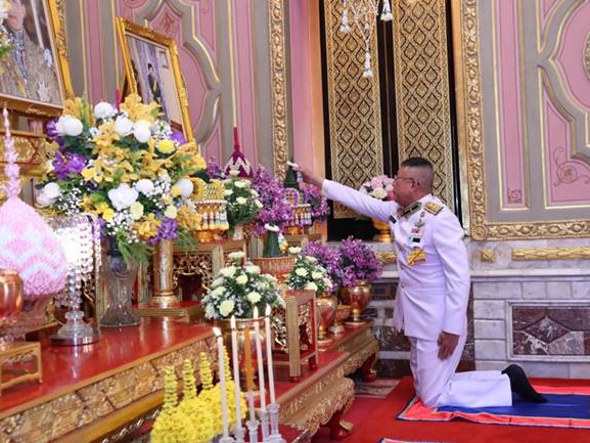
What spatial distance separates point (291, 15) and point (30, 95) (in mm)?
2764

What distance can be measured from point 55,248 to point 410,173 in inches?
109

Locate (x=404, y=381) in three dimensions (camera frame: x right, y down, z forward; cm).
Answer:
(79, 115, 510)

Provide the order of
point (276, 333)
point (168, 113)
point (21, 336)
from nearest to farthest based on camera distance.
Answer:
point (21, 336) → point (276, 333) → point (168, 113)

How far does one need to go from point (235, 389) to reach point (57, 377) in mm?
635

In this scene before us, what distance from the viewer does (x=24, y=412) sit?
171 cm

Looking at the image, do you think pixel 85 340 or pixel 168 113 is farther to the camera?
pixel 168 113

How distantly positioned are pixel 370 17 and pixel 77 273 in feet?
13.2

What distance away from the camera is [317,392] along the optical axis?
11.3ft

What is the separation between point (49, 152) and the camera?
280 cm

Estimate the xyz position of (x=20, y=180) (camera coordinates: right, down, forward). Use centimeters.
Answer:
(-95, -14, 247)

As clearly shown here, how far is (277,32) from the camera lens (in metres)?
5.31

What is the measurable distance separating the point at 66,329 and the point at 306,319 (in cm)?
132

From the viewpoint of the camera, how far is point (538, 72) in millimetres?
5146

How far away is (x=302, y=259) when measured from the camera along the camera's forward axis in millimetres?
3887

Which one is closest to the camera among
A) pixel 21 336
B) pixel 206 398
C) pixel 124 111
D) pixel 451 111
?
pixel 206 398

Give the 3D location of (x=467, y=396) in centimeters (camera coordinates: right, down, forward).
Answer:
(103, 104, 418)

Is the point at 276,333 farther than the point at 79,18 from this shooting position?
No

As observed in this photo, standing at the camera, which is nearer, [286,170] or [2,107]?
[2,107]

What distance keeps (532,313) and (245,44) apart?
2.89 metres

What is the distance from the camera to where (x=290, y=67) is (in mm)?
5482

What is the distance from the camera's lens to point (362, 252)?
16.5 feet

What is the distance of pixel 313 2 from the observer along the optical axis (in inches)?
236
